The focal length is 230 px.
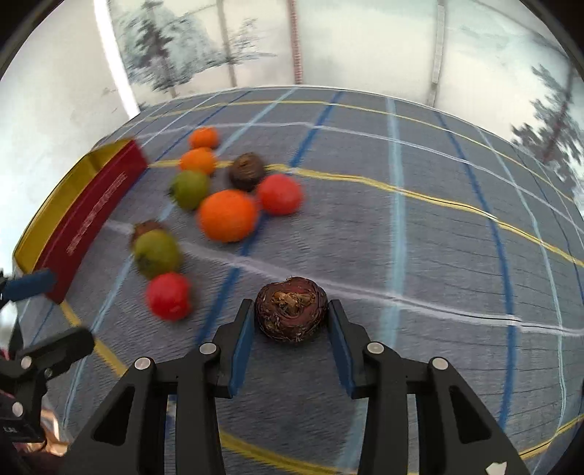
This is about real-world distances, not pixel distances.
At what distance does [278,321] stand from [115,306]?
0.462 feet

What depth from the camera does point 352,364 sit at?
2.79 inches

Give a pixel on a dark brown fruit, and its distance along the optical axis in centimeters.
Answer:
(291,309), 10.1 centimeters

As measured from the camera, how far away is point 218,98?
417 millimetres

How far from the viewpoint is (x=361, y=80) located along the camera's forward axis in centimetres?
59.2

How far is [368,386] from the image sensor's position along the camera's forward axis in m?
0.06

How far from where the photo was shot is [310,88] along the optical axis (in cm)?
39.5

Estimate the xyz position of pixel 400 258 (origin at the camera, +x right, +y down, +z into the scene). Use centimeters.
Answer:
(7.8, 0.7, 14.3)

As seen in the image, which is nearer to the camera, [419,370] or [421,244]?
[419,370]

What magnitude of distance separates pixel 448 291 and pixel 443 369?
0.284 ft

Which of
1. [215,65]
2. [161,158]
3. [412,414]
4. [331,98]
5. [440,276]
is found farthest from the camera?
[215,65]

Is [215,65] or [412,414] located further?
[215,65]

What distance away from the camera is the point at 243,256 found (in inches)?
6.07

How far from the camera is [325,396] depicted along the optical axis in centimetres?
9.8

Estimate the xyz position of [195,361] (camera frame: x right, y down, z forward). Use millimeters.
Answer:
(-33, 40, 67)

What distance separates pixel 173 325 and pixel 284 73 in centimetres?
94.0

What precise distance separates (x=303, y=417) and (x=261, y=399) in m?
0.03

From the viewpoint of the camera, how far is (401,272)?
0.449ft
